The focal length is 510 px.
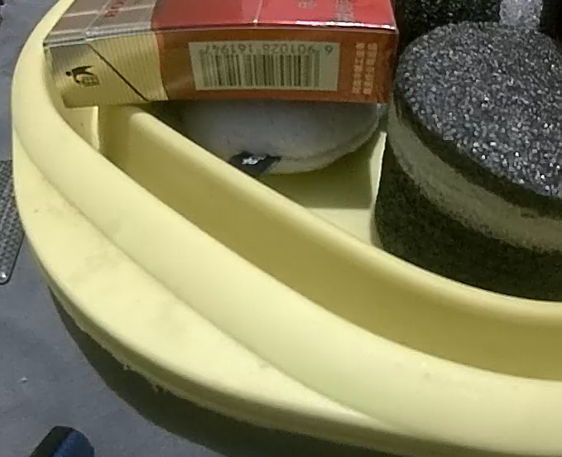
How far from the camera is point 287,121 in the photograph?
12.9cm

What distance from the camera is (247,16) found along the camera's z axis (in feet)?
0.371

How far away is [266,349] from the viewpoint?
0.082 metres

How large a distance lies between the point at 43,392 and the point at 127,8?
99mm

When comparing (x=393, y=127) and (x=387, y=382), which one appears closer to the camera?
(x=387, y=382)

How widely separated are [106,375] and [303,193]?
2.86 inches

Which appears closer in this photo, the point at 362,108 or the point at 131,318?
the point at 131,318

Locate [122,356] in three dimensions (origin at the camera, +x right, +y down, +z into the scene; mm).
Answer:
(-30, 23, 89)

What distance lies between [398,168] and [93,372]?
0.086 m

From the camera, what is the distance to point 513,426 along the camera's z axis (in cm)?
6.9

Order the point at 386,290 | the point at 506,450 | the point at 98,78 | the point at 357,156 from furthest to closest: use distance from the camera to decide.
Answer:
the point at 357,156 → the point at 98,78 → the point at 386,290 → the point at 506,450

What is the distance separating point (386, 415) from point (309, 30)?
8.3 centimetres

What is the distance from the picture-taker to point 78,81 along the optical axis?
124 millimetres

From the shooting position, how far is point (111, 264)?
0.095 metres

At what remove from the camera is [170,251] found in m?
0.094

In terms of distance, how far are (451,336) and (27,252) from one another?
4.68 inches

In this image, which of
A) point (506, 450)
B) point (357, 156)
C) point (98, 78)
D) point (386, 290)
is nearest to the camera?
point (506, 450)

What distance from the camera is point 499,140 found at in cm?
9.3

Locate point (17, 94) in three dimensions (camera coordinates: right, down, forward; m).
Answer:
(-0.077, -0.041, 0.132)

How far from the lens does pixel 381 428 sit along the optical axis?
0.242ft

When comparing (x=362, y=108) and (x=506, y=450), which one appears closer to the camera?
(x=506, y=450)

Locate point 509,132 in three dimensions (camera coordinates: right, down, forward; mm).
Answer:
(45, -20, 94)
